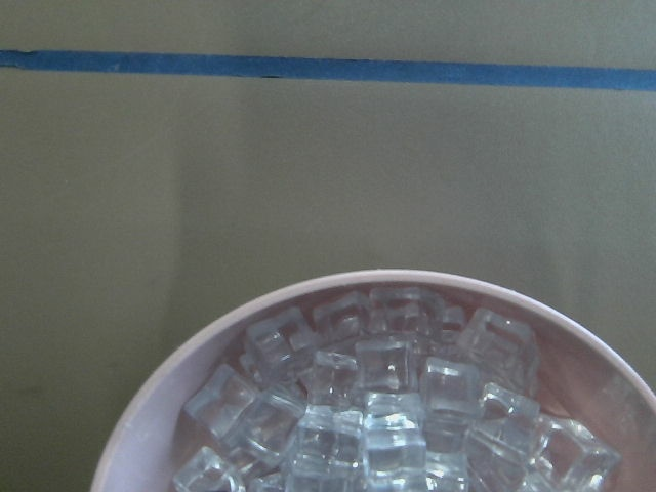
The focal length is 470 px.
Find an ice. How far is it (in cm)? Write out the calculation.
Location: (221, 400)
Opposite edges: (201, 423), (242, 378)
Span in pixels = sqrt((242 - 201)^2 + (423 - 378)^2) = 61 px
Actual span: about 2.5 cm
Distance from the camera = focal length * actual span / span in pixels = 470 * 2.5 / 61 = 19.3 cm
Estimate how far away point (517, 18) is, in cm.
23.1
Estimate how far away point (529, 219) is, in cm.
23.9
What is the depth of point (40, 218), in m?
0.246
